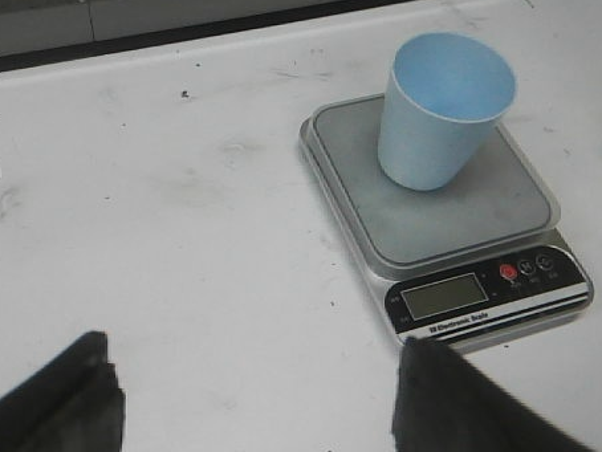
Measured from the camera, the spot at (589,378) is 43.0 cm away.
From the spot at (436,432) to the spot at (536,370) it is 35.5 cm.
Between the spot at (435,117) and the spot at (436,432), the more distant from the lens is the spot at (435,117).
Of the spot at (177,105) and the spot at (536,370), the more remote from the camera is the spot at (177,105).
The distance from the camera to the spot at (194,9) is 54.5 cm.
